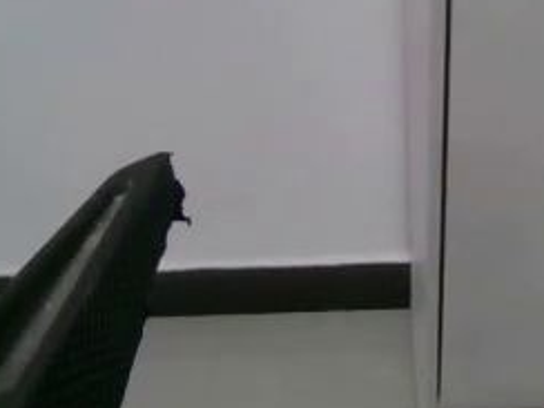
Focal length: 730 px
1. Estimate how far from the lens point (471, 217) is. Give it in centimetres.
About 39.1 cm
2. How much distance separates the camera from point (192, 248) in centimetres?
About 68.1 cm
3. distance camera point (531, 286)
Give it in centimetres.
About 41.9 cm
4. Please determine how far apart point (273, 139) and point (168, 43) are. Give it in centimetres.
About 11.2 cm
5. which one is more distant point (533, 355) or point (273, 139)
Point (273, 139)
6. Is point (168, 43) nearer than 120 cm to the camera or not? (yes/no)
Yes
